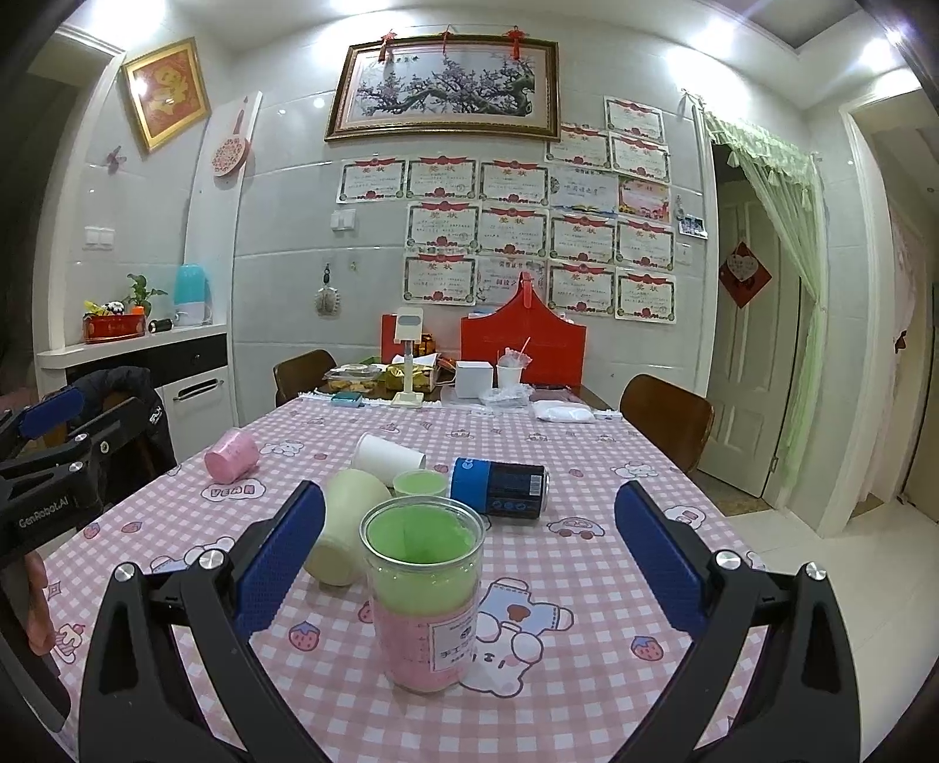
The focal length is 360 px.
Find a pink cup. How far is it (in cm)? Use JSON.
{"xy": [236, 451], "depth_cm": 43.0}
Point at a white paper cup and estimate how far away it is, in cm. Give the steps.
Location: (380, 456)
Endpoints: (355, 451), (409, 471)
Size in pixels = √((409 − 355)² + (471 − 451)²) = 58 px
Physical size ≈ 7.6 cm
Depth = focal length × physical size / size in pixels = 360 × 7.6 / 58 = 47.2 cm
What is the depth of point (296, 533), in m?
0.087
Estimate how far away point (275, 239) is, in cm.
131.4
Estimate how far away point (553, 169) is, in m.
1.217
